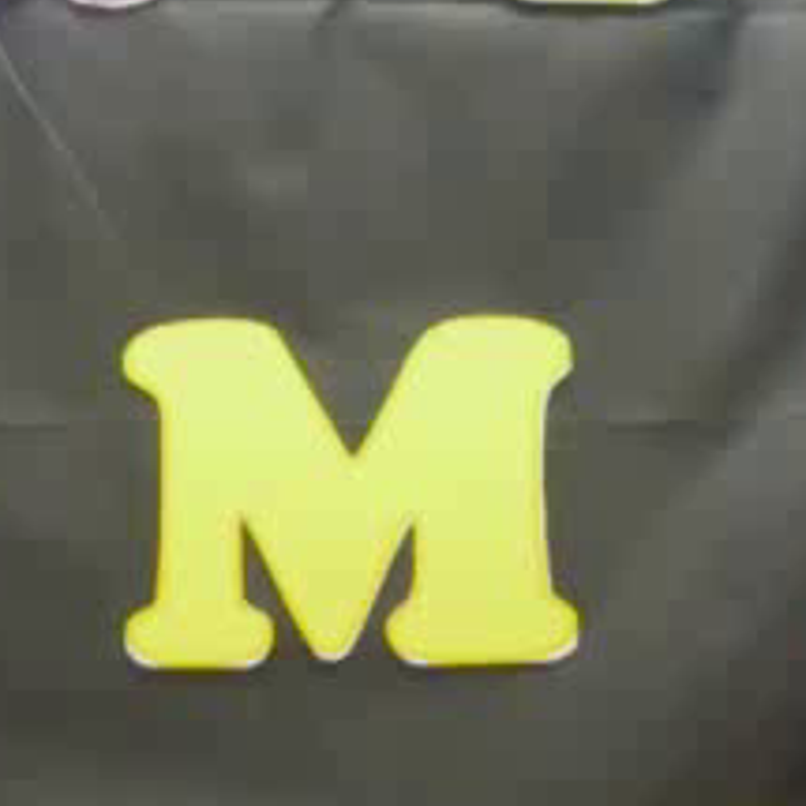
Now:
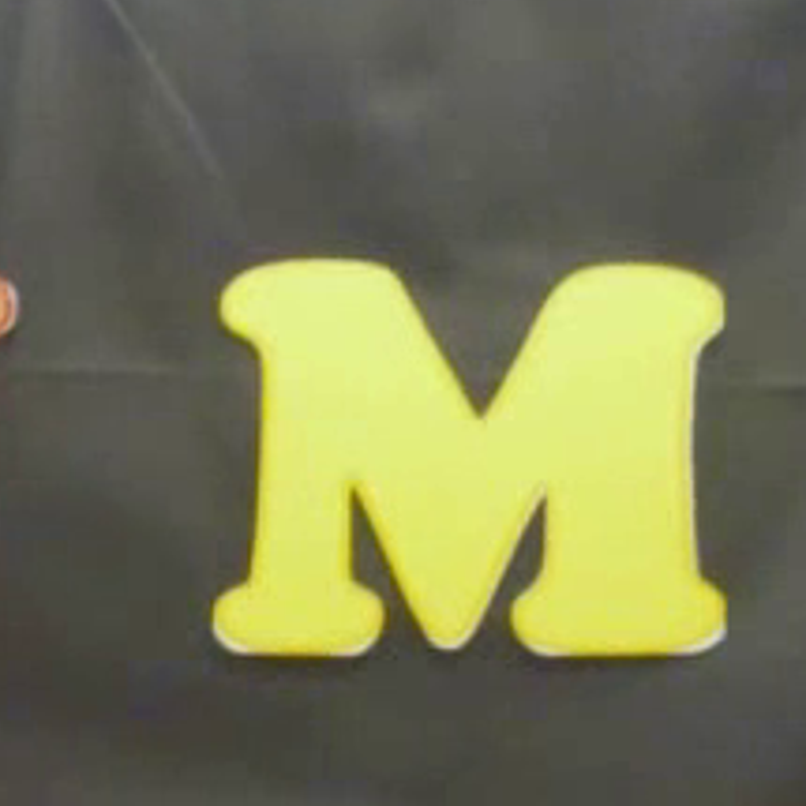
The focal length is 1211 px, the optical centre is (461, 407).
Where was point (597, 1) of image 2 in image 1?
[457, 74]
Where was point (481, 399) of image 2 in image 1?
[355, 440]
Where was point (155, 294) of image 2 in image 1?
[65, 352]
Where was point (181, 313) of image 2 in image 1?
[89, 368]
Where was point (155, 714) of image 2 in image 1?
[78, 723]
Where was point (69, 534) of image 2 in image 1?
out of view
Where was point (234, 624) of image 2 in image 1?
[144, 642]
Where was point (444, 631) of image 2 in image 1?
[327, 646]
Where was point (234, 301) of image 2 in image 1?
[135, 358]
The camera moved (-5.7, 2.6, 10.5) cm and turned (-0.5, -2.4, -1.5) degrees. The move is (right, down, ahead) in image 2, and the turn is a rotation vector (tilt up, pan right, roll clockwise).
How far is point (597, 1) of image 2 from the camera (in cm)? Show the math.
In image 1: (457, 74)
Lens distortion: too large to triangulate
Depth: about 82.8 cm
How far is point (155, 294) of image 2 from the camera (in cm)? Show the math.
In image 1: (65, 352)
Lens distortion: too large to triangulate
Depth: about 81.7 cm
